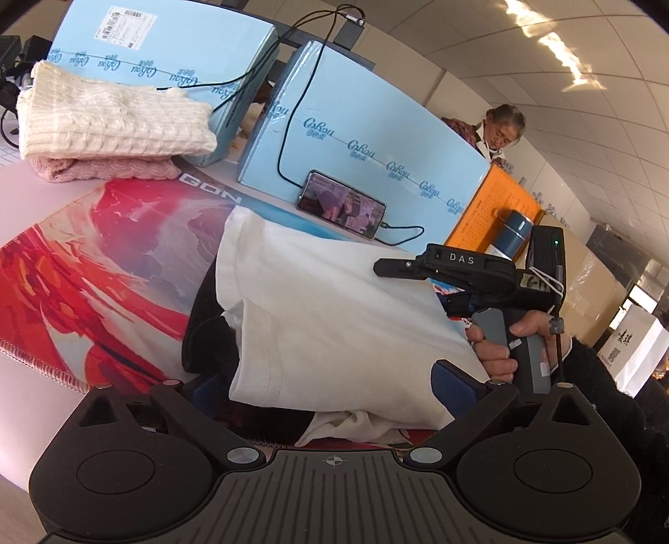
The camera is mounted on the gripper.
Looking at this photo, is the point at (574, 142) farther from the camera than the point at (225, 108)? Return a boolean. -> true
distance from camera to the point at (228, 191)? [millimetres] Say it as you would aloud. -> four hundred twenty-two millimetres
I want to know how far the point at (454, 111) is from the camera. [millimetres] Say it as you would aloud. -> three thousand seven hundred forty-five millimetres
In the actual world, the point at (189, 279) is how far from the point at (574, 142)? [millimetres] Say it as you would aloud. -> four thousand five hundred twenty-four millimetres
Which is further off, the point at (563, 184) or the point at (550, 435)? -> the point at (563, 184)
